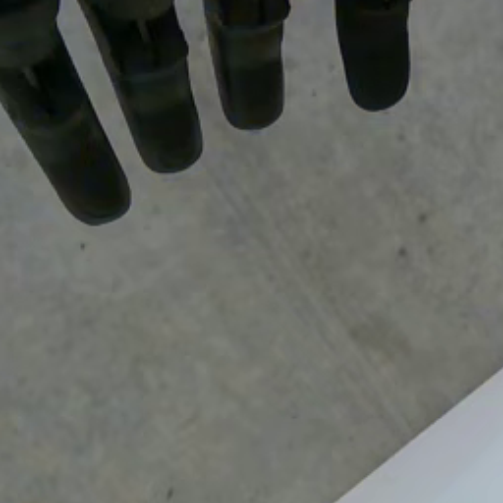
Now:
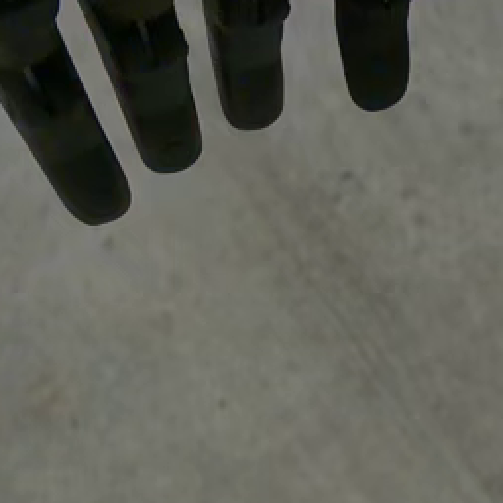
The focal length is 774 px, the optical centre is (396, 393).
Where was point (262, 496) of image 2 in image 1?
[127, 338]
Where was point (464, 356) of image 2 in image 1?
[332, 205]
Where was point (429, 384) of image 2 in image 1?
[296, 231]
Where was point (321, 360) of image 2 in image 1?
[186, 203]
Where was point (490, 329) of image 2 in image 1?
[358, 178]
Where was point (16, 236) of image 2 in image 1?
out of view
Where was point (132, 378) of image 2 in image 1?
out of view
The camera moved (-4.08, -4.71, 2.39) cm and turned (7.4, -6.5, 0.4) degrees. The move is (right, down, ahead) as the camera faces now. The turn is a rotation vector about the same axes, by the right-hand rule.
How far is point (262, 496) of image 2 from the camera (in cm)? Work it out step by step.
Match in image 1: (127, 338)
Lens distortion: small
With the camera's turn undone = (127, 338) rotated by (-7.4, 6.5, -0.4) degrees = (222, 440)
Disparity in y = 440 − 496 = -56 px
Pixels from centre = 440 − 393 = 47 px
Depth = (focal length × move down − pixels from centre × move ahead) ÷ disparity = (774 × (-4.71) − 47 × 2.39) ÷ (-56) = (-3645.54 − 112.33) ÷ (-56) = -3757.87 ÷ (-56) = 67.1 cm
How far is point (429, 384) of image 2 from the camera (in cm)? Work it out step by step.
Match in image 1: (296, 231)
Lens distortion: small
With the camera's turn undone = (296, 231) rotated by (-7.4, 6.5, -0.4) degrees = (385, 335)
Disparity in y = 335 − 384 = -49 px
Pixels from centre = 335 − 393 = -58 px
Depth = (focal length × move down − pixels from centre × move ahead) ÷ disparity = (774 × (-4.71) − (-58) × 2.39) ÷ (-49) = (-3645.54 − (-138.62)) ÷ (-49) = -3506.92 ÷ (-49) = 71.6 cm
